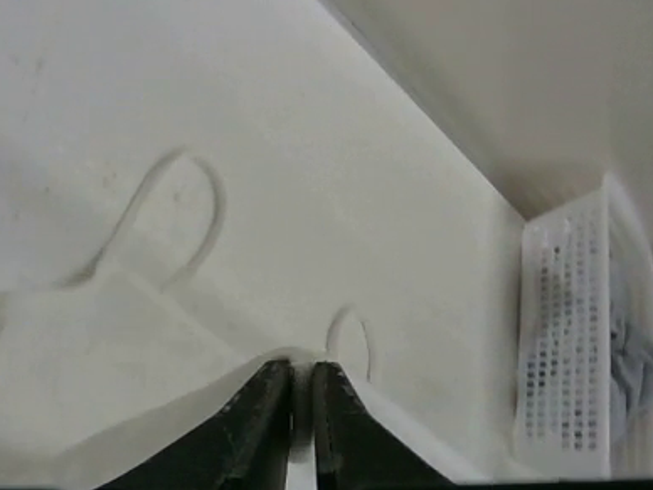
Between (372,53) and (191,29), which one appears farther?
(372,53)

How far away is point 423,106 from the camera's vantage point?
608mm

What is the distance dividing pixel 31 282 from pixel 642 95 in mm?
522

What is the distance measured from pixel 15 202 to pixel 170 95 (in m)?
0.115

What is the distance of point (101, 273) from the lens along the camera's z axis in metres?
0.314

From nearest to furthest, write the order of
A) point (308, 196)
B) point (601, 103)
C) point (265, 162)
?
point (265, 162)
point (308, 196)
point (601, 103)

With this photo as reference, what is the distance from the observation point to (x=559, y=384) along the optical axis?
2.122 ft

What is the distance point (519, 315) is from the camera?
2.386 ft

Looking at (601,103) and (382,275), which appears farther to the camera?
(601,103)

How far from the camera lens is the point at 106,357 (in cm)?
30.9

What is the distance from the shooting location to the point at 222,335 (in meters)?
0.370

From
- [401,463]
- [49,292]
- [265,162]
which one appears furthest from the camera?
[265,162]

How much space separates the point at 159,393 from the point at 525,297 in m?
0.495

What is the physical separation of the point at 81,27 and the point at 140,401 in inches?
7.28

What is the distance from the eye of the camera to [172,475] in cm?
8.0

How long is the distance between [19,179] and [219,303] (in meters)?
0.128

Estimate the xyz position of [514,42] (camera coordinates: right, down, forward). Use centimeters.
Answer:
(15.0, -16.0, 54.1)

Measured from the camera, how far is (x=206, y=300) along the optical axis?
1.195ft

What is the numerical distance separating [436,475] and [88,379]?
253 millimetres

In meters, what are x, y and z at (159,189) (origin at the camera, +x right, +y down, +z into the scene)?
(-0.088, -0.029, 0.350)

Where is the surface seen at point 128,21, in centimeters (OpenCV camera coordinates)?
(-10.3, -11.6, 35.0)

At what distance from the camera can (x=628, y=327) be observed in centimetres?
82.2

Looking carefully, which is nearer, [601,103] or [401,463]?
[401,463]
